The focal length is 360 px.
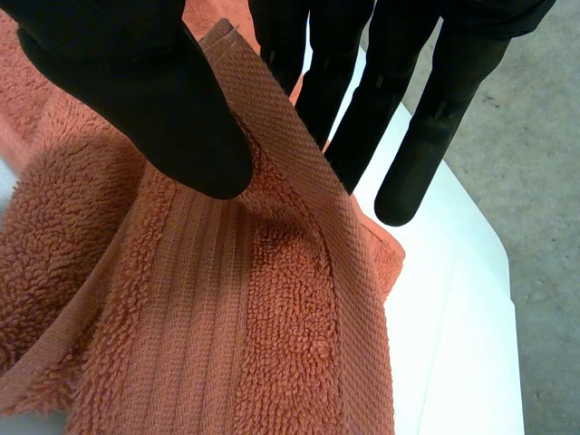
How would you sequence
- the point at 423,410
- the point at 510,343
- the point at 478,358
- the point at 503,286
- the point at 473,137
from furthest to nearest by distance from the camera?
the point at 473,137
the point at 503,286
the point at 510,343
the point at 478,358
the point at 423,410

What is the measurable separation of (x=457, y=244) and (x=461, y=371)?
18.2cm

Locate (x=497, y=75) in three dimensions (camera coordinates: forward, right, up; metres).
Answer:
(0.538, 0.320, 0.211)

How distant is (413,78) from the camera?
1.945 ft

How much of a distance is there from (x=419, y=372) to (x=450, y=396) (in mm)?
40

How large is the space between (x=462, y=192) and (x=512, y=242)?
0.436 ft

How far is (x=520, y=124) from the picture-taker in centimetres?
54.7

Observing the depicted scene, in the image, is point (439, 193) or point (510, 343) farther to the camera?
point (439, 193)

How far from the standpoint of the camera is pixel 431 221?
0.42 metres

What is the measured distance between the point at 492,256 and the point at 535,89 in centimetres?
25.5

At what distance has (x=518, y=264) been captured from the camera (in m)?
0.63

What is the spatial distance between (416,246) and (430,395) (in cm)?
14.4

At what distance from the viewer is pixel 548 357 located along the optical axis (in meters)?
0.66

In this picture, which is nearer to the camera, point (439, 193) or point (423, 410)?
point (423, 410)

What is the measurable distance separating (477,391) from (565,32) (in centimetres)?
49.2

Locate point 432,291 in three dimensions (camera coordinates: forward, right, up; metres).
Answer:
(0.330, 0.135, -0.071)

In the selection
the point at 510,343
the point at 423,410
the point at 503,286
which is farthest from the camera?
the point at 503,286

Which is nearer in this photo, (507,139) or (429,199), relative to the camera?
(429,199)

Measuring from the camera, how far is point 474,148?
590 mm

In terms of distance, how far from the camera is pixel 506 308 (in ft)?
1.46

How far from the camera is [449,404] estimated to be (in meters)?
0.26

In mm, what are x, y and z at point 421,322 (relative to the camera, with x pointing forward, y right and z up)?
(289, 110, -88)

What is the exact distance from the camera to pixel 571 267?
1.927 ft
